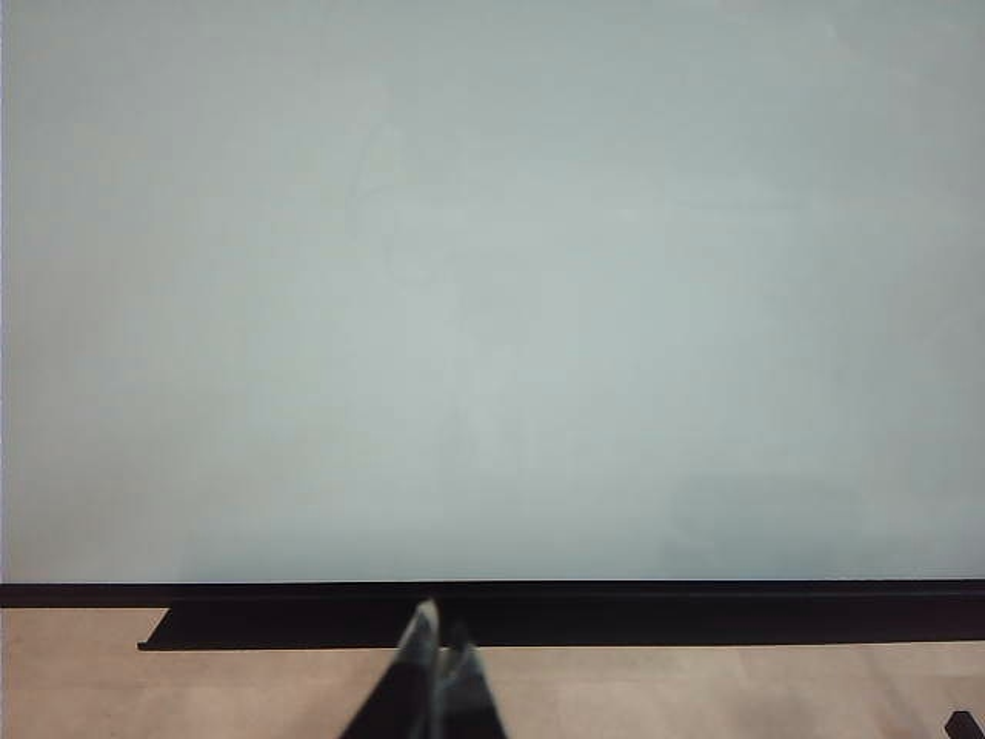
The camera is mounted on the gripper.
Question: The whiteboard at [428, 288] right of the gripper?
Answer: No.

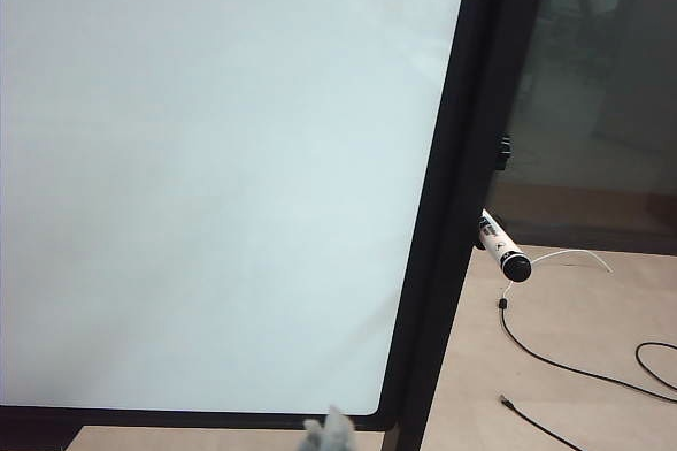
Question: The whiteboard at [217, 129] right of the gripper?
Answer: No.

